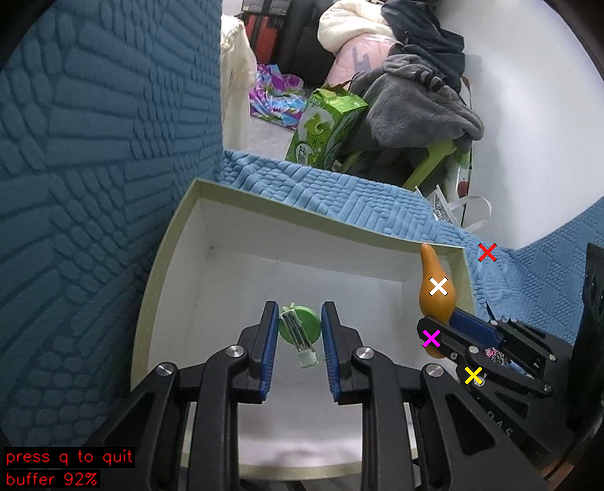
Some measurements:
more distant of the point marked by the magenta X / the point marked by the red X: the point marked by the red X
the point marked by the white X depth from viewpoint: 0.14 m
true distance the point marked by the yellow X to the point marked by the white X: 0.07 m
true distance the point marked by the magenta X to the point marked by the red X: 0.42 m
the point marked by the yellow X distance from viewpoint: 0.08 m
